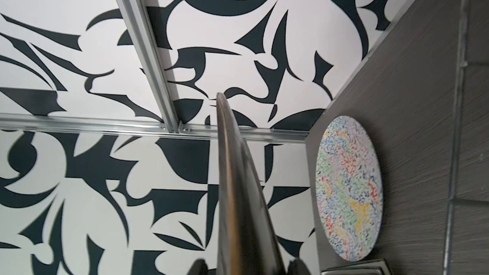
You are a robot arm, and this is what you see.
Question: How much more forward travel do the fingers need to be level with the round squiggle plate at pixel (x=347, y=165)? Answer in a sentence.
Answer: The forward offset of the round squiggle plate at pixel (x=347, y=165) from the gripper's fingertips along the gripper's axis is 34.7 centimetres.

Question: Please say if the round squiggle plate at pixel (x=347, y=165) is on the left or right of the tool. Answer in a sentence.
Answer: From the hand's current position, the round squiggle plate at pixel (x=347, y=165) is to the right.

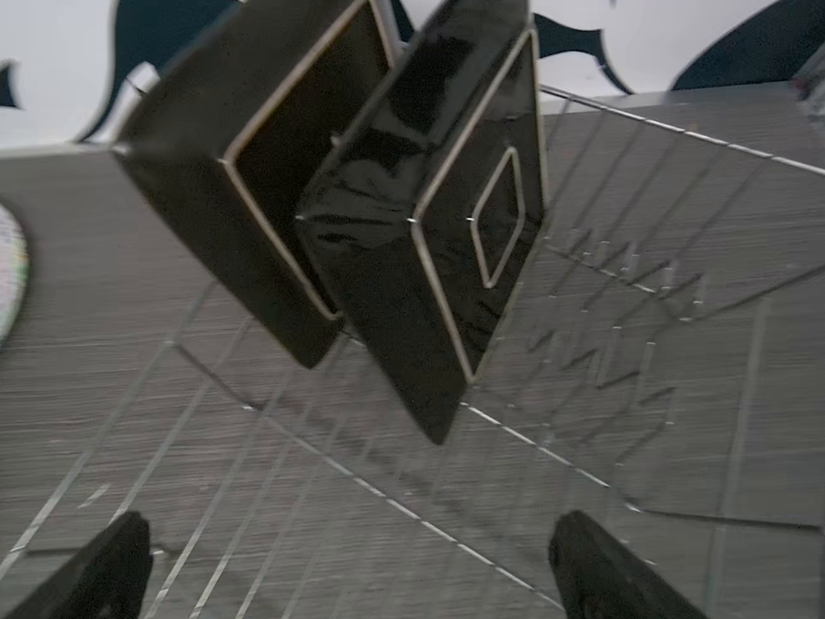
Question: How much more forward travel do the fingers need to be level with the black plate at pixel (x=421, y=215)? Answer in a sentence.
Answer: The forward offset of the black plate at pixel (x=421, y=215) from the gripper's fingertips along the gripper's axis is 11.1 centimetres.

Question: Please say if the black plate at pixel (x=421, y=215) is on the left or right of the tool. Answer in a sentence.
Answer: From the hand's current position, the black plate at pixel (x=421, y=215) is to the right.

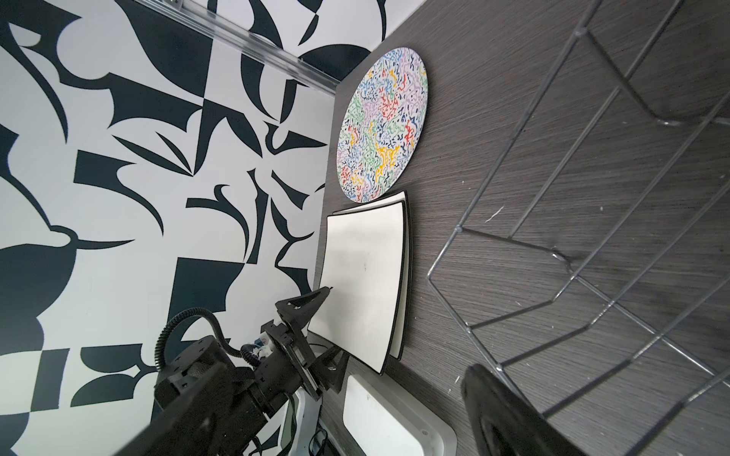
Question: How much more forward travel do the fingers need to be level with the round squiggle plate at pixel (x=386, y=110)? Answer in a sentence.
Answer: The forward offset of the round squiggle plate at pixel (x=386, y=110) from the gripper's fingertips along the gripper's axis is 43.1 centimetres.

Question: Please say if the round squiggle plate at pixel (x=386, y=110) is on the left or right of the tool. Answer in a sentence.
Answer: From the hand's current position, the round squiggle plate at pixel (x=386, y=110) is to the right.

